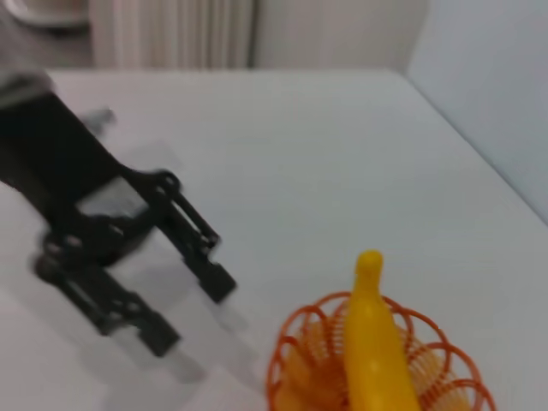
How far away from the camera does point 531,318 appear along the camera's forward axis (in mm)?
385

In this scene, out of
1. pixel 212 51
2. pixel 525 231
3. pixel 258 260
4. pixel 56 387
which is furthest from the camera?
pixel 212 51

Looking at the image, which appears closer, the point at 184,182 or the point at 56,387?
the point at 56,387

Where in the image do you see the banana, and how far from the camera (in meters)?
[376, 343], 0.274 meters

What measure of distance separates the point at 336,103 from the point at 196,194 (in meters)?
0.224

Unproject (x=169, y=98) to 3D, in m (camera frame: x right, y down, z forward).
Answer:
(-0.113, -0.111, 0.532)

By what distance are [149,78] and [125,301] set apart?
14.59 inches

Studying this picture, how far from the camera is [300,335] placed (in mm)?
303

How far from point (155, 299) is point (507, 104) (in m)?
0.384

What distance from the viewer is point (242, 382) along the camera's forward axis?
0.314 m

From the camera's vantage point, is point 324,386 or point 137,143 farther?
point 137,143

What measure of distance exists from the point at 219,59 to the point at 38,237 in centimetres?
124.6

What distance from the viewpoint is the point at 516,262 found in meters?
0.429

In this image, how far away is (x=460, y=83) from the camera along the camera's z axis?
573mm

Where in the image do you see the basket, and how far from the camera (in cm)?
[295, 360], 29.9 cm

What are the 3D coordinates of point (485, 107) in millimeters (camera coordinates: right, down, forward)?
(213, -103, 542)

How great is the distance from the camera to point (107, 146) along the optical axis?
46.0 cm

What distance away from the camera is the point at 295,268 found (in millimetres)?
387

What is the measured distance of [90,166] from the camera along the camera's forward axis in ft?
0.847
